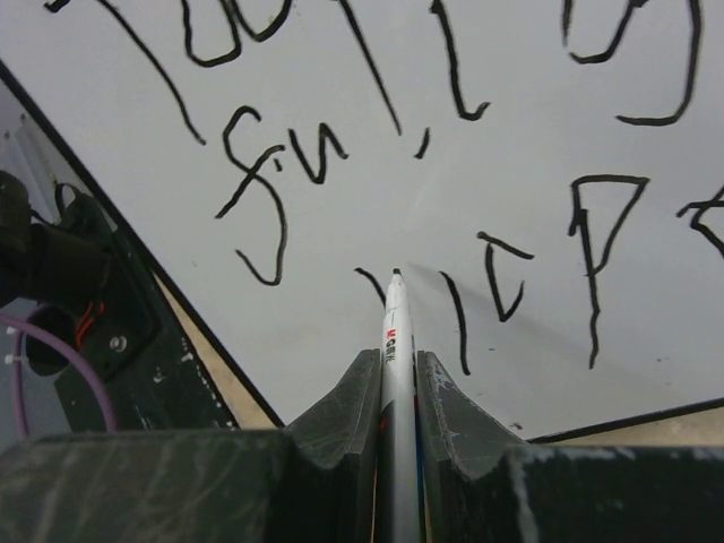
Along the viewing direction, how far away is the thin white marker @ 395,339? I need it in millimetres.
142 mm or so.
The spot at pixel 412,250 — depth? I need it in millimetres.
Estimated at 202 mm.
Find the distance between the spot at pixel 654,259 and the camera. I need it in millimetres.
Around 183 mm.
Looking from the camera, how much further away is the spot at pixel 445,363 than the spot at pixel 716,88? I need it in millimetres.
About 81 mm further away.
I need the depth offset of the spot at pixel 567,360 relative to the spot at pixel 253,29, please. I need it in millimetres.
The gap is 46 mm.
From the camera, how far is the spot at pixel 434,407? I need it in millimetres.
Approximately 96 mm.
